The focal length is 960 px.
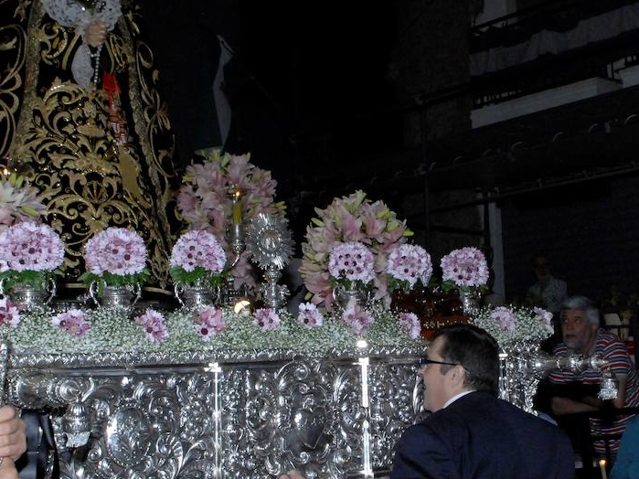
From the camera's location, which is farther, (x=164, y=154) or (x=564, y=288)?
(x=564, y=288)

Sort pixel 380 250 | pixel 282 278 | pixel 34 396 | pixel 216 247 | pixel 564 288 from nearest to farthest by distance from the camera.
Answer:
pixel 34 396 → pixel 216 247 → pixel 380 250 → pixel 282 278 → pixel 564 288

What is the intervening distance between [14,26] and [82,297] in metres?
1.62

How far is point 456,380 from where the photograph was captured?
3113 millimetres

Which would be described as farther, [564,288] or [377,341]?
[564,288]

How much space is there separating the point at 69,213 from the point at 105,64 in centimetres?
88

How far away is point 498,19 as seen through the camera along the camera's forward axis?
1435cm

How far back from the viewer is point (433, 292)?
175 inches

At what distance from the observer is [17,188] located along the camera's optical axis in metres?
3.35

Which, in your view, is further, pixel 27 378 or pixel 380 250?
pixel 380 250

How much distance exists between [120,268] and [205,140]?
6.96 metres

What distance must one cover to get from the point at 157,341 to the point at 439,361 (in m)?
0.95

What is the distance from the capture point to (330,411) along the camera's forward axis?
379 cm

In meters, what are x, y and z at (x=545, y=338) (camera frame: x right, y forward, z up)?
(1.12, 4.73, -0.49)

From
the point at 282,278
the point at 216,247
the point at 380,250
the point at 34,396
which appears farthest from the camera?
the point at 282,278

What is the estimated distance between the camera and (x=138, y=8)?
5242 mm

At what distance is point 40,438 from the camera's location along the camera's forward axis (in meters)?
2.56

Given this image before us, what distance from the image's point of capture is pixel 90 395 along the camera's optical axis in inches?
122

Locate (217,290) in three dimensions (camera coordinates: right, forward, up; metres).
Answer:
(-0.39, 3.73, -0.20)

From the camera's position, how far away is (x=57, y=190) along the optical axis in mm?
4444

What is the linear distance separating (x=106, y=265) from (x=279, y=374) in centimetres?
77

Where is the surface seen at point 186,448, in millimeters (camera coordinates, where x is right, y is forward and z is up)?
(-454, 3317, -717)

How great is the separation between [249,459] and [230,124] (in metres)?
7.07
